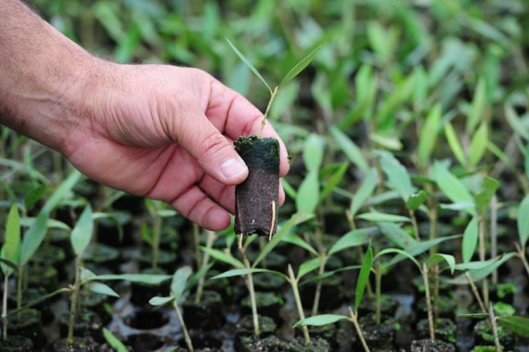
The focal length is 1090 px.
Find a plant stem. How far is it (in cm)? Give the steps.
Position in the image: (483, 257)
Endpoints: (480, 215), (486, 306)
Span in the image = √((486 - 480)² + (306 - 215)²) = 91 px
True span ≈ 6.4 cm
Distance from the camera = focal length × true span / span in the image = 1090 × 6.4 / 91 = 76.7 cm
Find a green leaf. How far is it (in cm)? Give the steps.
Position in the image: (133, 278)
Endpoints: (90, 278), (169, 278)
Span in the image = 169 - 90 = 79 px
True span ≈ 5.3 cm
Distance from the camera = focal length × true span / span in the image = 1090 × 5.3 / 79 = 73.1 cm
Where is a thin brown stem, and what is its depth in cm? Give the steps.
Position in the image: (298, 303)
Endpoints: (289, 264), (308, 345)
Span in the image = √((308 - 289)² + (345 - 264)²) = 83 px
True span ≈ 5.6 cm
Distance from the camera = focal length × true span / span in the image = 1090 × 5.6 / 83 = 73.5 cm
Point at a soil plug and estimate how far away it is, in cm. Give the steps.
Position in the image: (258, 187)
Endpoints: (255, 233), (260, 138)
Span in the image = √((260 - 255)² + (233 - 138)²) = 95 px
True span ≈ 6.0 cm
Distance from the camera = focal length × true span / span in the image = 1090 × 6.0 / 95 = 68.8 cm
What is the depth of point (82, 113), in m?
0.739
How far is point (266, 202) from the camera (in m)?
0.681
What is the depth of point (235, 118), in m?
0.761
